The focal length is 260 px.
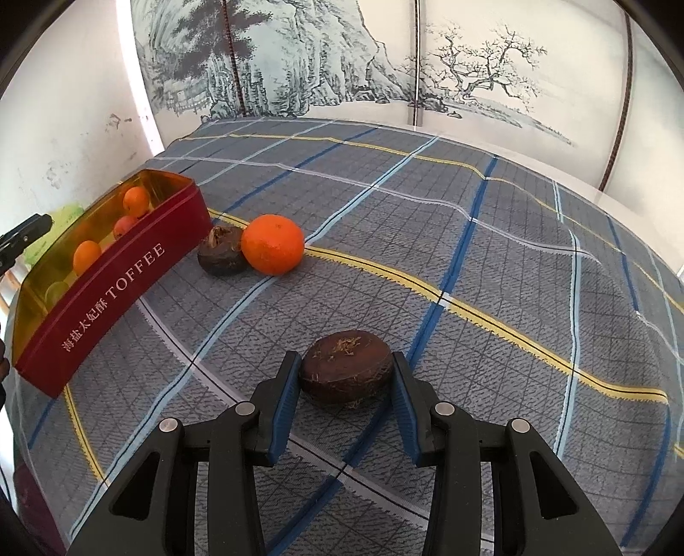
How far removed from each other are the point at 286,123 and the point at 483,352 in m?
0.53

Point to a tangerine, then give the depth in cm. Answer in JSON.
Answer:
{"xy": [273, 243], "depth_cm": 15.3}

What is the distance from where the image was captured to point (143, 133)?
0.73m

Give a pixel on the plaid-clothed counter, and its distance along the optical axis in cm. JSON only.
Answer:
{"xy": [491, 273], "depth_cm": 16.6}

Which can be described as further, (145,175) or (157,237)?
(145,175)

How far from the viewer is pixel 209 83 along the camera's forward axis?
549mm

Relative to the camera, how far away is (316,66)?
1.546 ft

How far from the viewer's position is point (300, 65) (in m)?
0.48

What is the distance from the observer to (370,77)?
1.526 ft

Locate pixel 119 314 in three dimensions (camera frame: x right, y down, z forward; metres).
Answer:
(-0.179, 0.019, 0.153)

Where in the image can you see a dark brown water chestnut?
(346, 373)

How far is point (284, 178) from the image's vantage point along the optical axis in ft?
0.89

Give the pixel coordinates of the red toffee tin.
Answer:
[111, 295]

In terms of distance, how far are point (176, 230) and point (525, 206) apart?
33.8cm

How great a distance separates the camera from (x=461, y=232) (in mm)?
196

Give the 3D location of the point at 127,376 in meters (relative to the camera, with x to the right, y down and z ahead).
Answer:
(-0.142, 0.057, 0.124)

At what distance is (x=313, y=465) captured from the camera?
97 mm

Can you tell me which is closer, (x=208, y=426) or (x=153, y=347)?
(x=208, y=426)

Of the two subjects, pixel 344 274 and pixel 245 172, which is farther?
pixel 245 172

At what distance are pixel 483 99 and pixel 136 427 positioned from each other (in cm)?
71.5

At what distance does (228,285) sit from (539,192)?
366 mm
